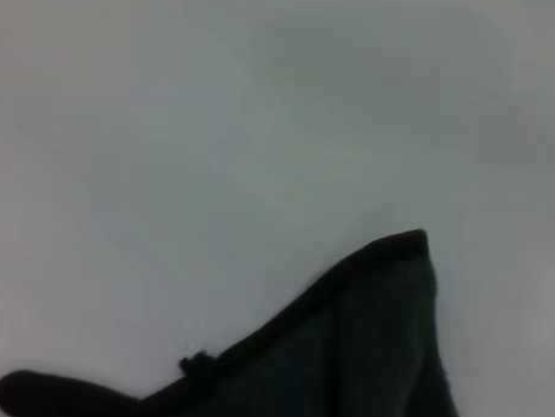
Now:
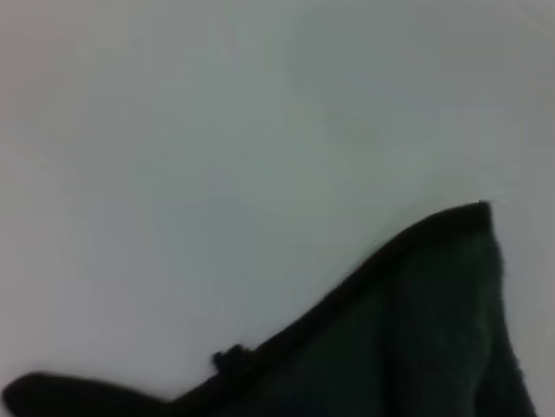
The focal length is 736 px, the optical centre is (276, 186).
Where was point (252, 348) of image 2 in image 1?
[215, 355]
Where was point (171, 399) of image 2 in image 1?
[141, 398]
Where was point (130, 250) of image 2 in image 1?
[108, 264]
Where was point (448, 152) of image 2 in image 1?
[394, 183]
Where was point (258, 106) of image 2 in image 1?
[228, 137]
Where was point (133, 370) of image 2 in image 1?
[109, 370]
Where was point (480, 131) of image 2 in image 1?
[423, 166]
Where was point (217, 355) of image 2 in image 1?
[184, 360]
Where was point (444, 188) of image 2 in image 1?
[388, 216]
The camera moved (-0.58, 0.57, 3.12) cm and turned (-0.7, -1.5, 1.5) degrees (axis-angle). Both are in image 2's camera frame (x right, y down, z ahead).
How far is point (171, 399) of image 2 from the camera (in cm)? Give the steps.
In image 1: (141, 398)
Lens distortion: small
Without the rotation = (141, 398) rotated by (0.7, 1.5, -1.5) degrees = (167, 391)
Shift in y = 391 - 399 = -8 px, too small to triangulate
Estimated depth ≈ 20.7 cm
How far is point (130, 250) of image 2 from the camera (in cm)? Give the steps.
In image 1: (108, 264)
Lens distortion: small
Without the rotation = (108, 264) rotated by (0.7, 1.5, -1.5) degrees = (130, 259)
Shift in y = 259 - 250 = 9 px, too small to triangulate
Estimated depth ≈ 22.7 cm
